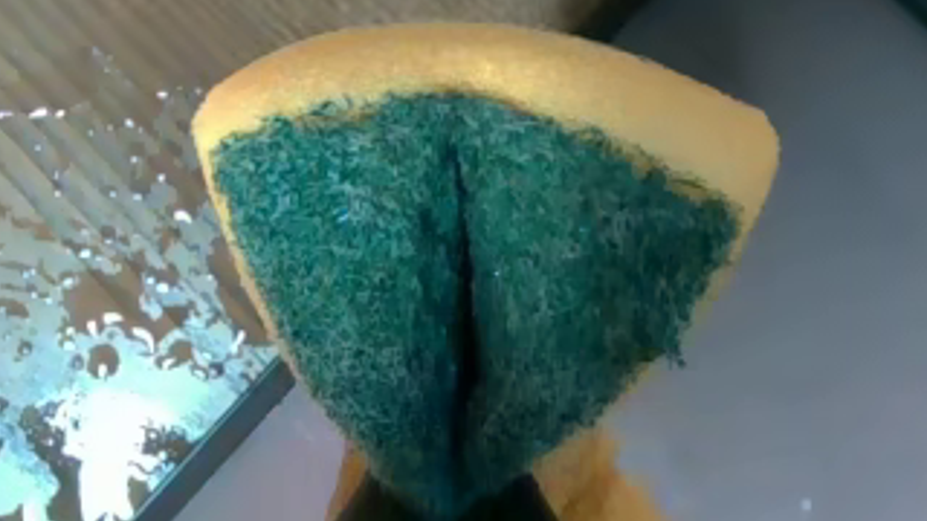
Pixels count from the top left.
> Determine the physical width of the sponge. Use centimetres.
~4.5 centimetres.
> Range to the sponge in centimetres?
~8.3 centimetres.
